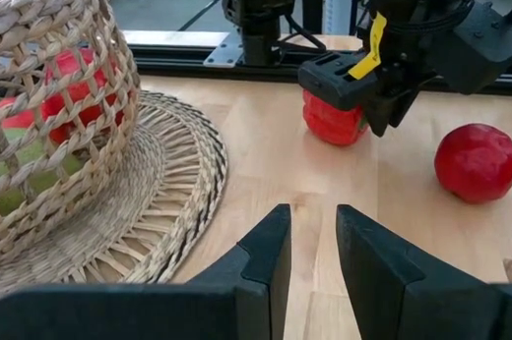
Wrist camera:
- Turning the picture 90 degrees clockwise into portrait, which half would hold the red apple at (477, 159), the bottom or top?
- bottom
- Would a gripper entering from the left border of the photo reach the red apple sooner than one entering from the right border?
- no
